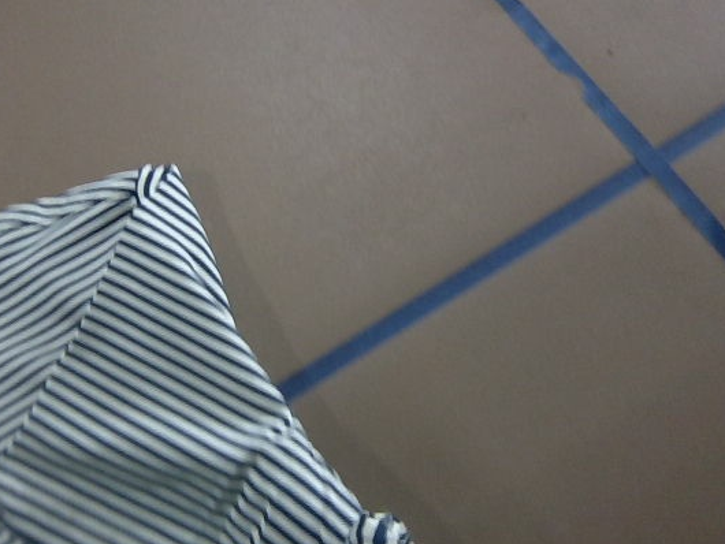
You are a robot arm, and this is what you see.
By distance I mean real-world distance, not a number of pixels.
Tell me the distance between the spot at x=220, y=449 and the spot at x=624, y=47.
That's roughly 27.1 centimetres.
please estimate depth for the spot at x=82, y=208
29.0 centimetres, roughly.
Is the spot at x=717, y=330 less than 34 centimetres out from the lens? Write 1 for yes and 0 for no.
1
